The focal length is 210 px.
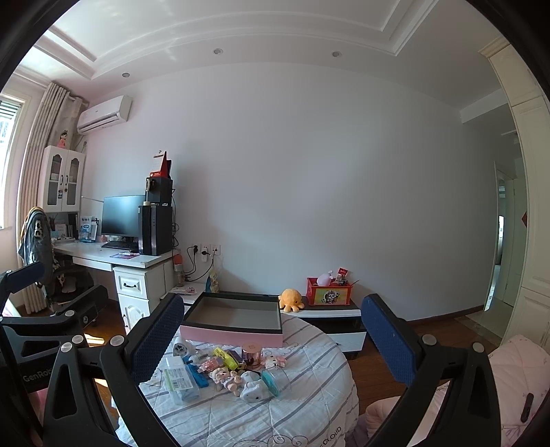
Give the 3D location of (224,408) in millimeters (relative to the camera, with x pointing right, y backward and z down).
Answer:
(-82, -280, 310)

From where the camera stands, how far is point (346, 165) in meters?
1.631

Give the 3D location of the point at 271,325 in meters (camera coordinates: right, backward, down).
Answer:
(0.003, -0.615, 0.278)

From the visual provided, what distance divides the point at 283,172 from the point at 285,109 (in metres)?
0.592

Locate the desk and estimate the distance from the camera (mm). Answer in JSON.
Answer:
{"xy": [309, 406], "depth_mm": 294}

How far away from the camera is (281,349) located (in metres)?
0.497

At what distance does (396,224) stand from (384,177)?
436 millimetres

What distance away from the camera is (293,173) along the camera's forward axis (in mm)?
1640

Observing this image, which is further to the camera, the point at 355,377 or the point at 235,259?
the point at 235,259

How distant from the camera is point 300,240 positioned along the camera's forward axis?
1.671 m

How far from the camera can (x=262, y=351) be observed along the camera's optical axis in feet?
1.586

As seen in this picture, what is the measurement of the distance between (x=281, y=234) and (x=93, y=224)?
196.4 cm

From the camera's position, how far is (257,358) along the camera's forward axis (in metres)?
0.421

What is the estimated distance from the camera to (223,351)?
44.5 centimetres

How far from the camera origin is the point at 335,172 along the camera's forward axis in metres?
1.636

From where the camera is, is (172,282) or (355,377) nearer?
(355,377)

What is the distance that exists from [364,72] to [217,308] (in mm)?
2359

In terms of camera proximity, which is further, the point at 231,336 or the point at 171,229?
the point at 171,229
